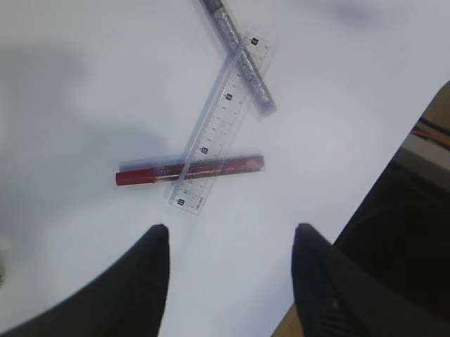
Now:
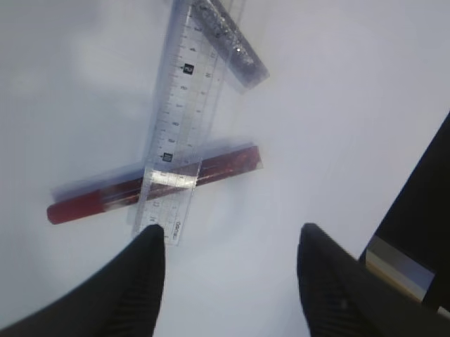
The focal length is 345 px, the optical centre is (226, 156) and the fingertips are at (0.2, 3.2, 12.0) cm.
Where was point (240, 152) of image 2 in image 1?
[251, 157]
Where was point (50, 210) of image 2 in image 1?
[117, 175]
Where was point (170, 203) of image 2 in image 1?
[199, 184]
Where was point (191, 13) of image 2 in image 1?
[236, 66]
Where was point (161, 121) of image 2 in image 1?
[205, 126]
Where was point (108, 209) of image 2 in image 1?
[156, 181]
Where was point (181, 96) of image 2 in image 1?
[221, 112]
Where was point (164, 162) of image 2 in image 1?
[201, 153]
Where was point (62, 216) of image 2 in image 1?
[125, 181]
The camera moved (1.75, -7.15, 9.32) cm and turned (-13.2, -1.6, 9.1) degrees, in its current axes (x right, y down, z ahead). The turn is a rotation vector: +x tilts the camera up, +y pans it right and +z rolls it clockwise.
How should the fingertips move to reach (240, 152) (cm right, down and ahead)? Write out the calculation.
In image 1: (251, 157)
Lens distortion: small
Without the rotation = (251, 157) rotated by (13.2, 1.6, -9.1) degrees = (255, 71)
Disparity in y = 71 − 152 = -81 px
Pixels from centre = 71 − 156 = -85 px
Depth = (focal length × move down − pixels from centre × move ahead) / disparity = (345 × (-7.15) − (-85) × 9.32) / (-81) = (-2466.75 − (-792.2)) / (-81) = -1674.55 / (-81) = 20.7 cm
Right of the camera = (x − centre x) × depth / focal length = (240 − 226) × 20.7 / 345 = 0.8 cm
Down from the camera = (y − centre y) × depth / focal length = (152 − 156) × 20.7 / 345 = -0.2 cm
From the fingertips = (right, down, depth) − fingertips = (0.8, -0.2, 20.7) − (0.2, 3.2, 12.0) = (0.6, -3.4, 8.7) cm
Between the fingers? no
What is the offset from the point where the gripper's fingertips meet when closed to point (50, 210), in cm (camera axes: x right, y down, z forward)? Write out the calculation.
In image 1: (117, 175)
Lens distortion: small
Without the rotation = (117, 175) rotated by (13.2, 1.6, -9.1) degrees = (125, 112)
Disparity in y = 112 − 210 = -98 px
Pixels from centre = 112 − 156 = -44 px
Depth = (focal length × move down − pixels from centre × move ahead) / disparity = (345 × (-7.15) − (-44) × 9.32) / (-98) = (-2466.75 − (-410.08)) / (-98) = -2056.67 / (-98) = 21.0 cm
Right of the camera = (x − centre x) × depth / focal length = (50 − 226) × 21.0 / 345 = -10.7 cm
Down from the camera = (y − centre y) × depth / focal length = (210 − 156) × 21.0 / 345 = 3.3 cm
From the fingertips = (right, down, depth) − fingertips = (-10.7, 3.3, 21.0) − (0.2, 3.2, 12.0) = (-10.9, 0.1, 9.0) cm
Between the fingers? no
